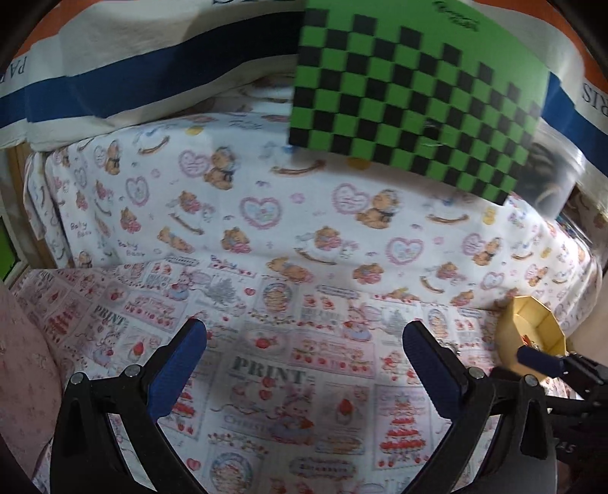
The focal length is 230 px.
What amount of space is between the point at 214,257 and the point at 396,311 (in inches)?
7.76

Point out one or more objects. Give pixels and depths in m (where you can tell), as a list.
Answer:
- striped cloth [152, 68]
- green-and-black checkered box [418, 87]: 0.095 m

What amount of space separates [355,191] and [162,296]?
0.203m

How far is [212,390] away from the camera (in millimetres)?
137

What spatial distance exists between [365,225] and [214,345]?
156 millimetres

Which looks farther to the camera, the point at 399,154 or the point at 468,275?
the point at 468,275

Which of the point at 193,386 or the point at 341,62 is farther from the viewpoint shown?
the point at 193,386

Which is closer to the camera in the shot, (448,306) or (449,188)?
(449,188)

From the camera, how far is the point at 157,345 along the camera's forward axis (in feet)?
0.517

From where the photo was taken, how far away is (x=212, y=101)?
0.221 metres

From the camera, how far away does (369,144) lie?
0.126m

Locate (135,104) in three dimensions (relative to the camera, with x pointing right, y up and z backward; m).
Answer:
(-0.166, 0.148, -0.151)

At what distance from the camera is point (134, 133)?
0.516 ft

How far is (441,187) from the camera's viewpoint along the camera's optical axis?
15.4 centimetres

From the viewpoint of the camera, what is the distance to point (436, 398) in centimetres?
6.7

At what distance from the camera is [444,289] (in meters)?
0.222

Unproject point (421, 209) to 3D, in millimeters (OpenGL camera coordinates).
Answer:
(96, 36, -169)

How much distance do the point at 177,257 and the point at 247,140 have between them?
160 millimetres
